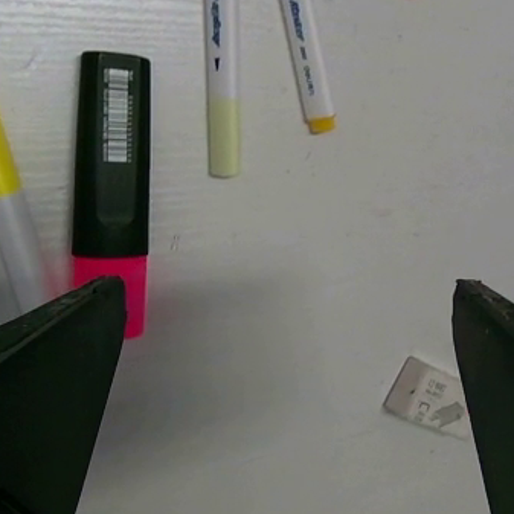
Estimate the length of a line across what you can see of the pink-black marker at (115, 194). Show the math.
Physical span ~ 2.6 cm
Endpoints: (73, 194), (147, 195)
Span in pixels = sqrt((147 - 73)**2 + (195 - 194)**2) = 74 px
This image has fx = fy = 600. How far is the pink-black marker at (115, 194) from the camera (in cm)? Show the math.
Depth = focal length * physical span / span in pixels = 600 * 2.6 / 74 = 21.1 cm
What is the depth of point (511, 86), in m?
0.317
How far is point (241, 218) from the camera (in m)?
0.256
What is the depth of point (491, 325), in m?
0.115
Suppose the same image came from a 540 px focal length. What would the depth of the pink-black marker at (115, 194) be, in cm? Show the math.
Depth = focal length * physical span / span in pixels = 540 * 2.6 / 74 = 19.0 cm
